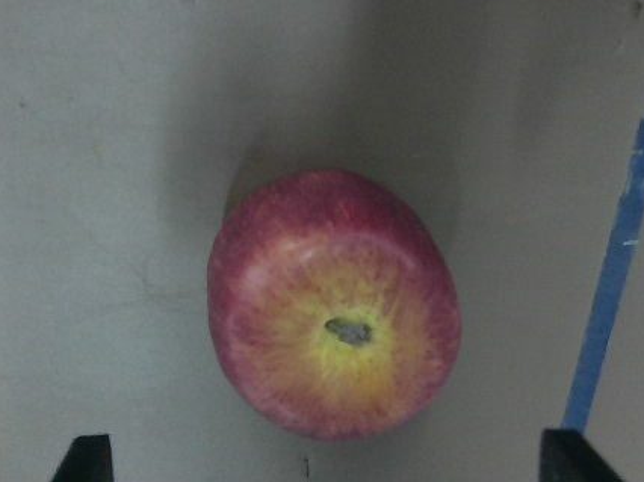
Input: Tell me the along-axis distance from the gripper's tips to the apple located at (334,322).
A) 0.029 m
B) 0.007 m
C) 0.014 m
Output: A) 0.029 m
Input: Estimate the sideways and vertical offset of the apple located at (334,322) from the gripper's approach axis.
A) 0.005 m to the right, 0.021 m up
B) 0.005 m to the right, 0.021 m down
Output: A) 0.005 m to the right, 0.021 m up
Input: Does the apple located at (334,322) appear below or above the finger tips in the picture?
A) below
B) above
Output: B) above
